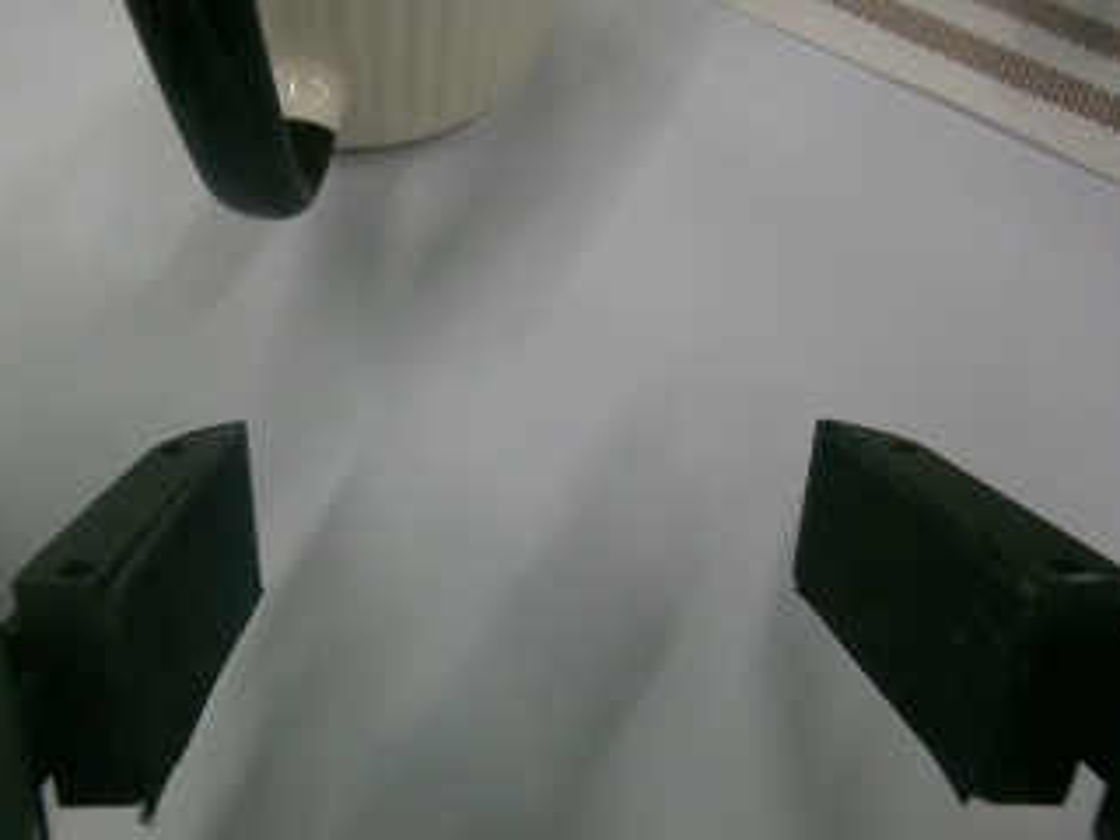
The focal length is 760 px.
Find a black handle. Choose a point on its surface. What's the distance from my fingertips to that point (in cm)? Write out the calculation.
Where the fingertips would meet: pixel (520, 470), depth ≈ 11.4 cm
Black handle: pixel (260, 152), depth ≈ 9.7 cm
Forward = object depth - fingertip depth = 9.7 - 11.4 = -1.7 cm
Right of the fingertips ≈ -3.4 cm
Down from the fingertips ≈ -4.2 cm
Straight-line distance = √(forward² + right² + down²) = √((-1.7)² + (-3.4)² + (-4.2)²) = 5.7 cm
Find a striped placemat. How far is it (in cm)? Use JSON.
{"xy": [1069, 71], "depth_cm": 17.5}
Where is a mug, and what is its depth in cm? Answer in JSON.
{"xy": [337, 71], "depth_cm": 12.9}
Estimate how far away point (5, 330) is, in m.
0.136
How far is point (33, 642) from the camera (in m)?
0.062
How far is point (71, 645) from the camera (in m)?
0.062
